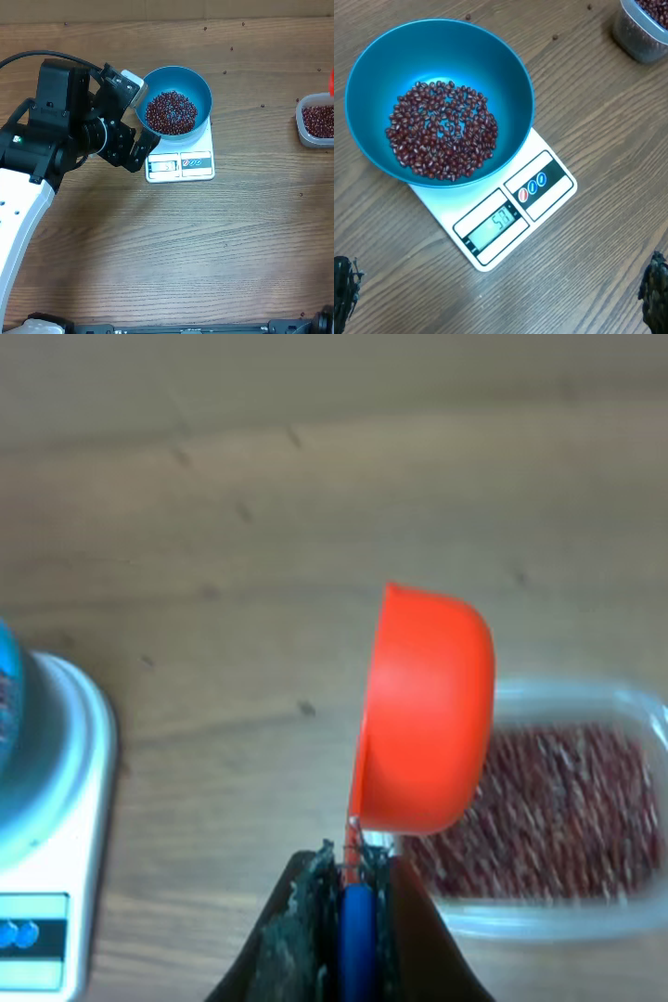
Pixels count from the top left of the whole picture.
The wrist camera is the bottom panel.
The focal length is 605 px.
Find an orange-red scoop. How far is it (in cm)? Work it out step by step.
Location: (420, 706)
Opposite edges: (411, 833), (444, 596)
Size in pixels = √((444 − 411)² + (833 − 596)²) = 239 px
Physical size ≈ 5.5 cm
Depth = focal length × physical size ÷ size in pixels = 605 × 5.5 ÷ 239 = 13.9 cm
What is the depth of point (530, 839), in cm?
31.3
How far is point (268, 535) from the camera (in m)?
0.46
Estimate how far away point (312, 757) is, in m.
0.39
